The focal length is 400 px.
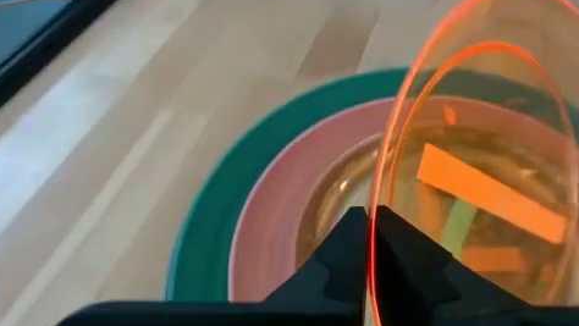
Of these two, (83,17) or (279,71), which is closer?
(279,71)

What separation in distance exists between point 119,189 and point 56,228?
0.045 m

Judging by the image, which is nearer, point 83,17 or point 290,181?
point 290,181

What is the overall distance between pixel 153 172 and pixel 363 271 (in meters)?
0.251

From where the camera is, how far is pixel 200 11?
41.2 cm

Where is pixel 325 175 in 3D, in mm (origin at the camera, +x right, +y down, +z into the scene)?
(20, 7, 218)

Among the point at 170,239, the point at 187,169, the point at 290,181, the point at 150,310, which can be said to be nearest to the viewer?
the point at 150,310

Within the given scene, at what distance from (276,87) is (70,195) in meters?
0.170

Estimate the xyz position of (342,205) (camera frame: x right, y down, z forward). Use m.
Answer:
(0.029, 0.023, 0.211)

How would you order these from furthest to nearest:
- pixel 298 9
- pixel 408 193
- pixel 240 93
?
1. pixel 298 9
2. pixel 240 93
3. pixel 408 193

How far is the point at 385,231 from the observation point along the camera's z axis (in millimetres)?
85

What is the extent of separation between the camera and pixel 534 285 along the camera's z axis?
154 millimetres

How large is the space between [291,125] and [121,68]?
21.1 centimetres

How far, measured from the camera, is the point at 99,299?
0.800ft

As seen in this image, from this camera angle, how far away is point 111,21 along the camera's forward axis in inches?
16.74

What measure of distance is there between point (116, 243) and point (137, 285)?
0.115 ft

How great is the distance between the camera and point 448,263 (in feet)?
0.227

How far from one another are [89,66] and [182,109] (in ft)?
0.402

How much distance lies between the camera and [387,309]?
0.083 metres

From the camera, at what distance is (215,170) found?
23.1 cm

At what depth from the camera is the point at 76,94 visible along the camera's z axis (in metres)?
0.361

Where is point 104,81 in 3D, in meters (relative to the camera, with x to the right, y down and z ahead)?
(-0.164, -0.073, 0.366)

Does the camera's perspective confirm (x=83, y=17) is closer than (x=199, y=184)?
No
